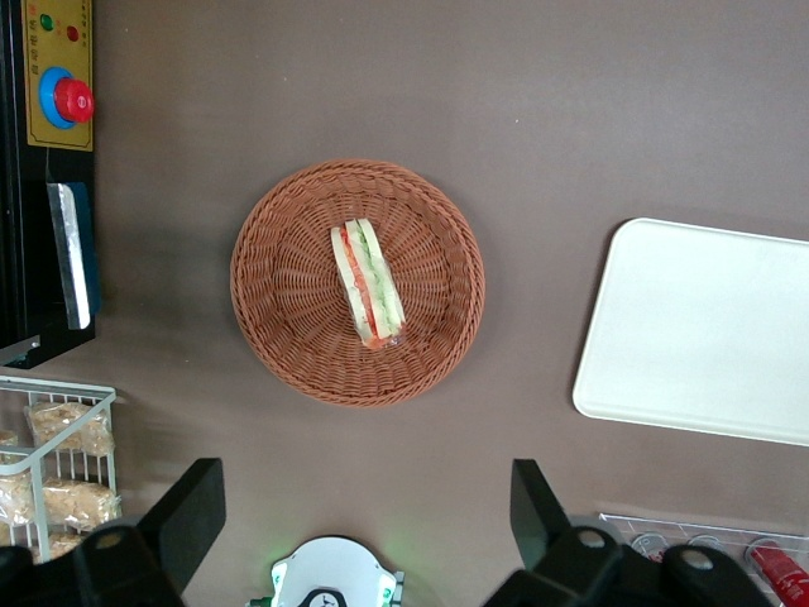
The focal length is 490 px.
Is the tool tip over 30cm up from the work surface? yep
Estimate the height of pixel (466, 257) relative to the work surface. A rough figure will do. 5cm
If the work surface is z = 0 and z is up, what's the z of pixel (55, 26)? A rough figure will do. 7cm
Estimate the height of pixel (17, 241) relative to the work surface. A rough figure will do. 14cm
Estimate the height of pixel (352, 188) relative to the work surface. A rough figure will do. 2cm
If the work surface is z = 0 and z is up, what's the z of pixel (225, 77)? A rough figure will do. 0cm
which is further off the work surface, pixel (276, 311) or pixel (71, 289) pixel (71, 289)
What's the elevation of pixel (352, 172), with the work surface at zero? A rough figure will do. 5cm
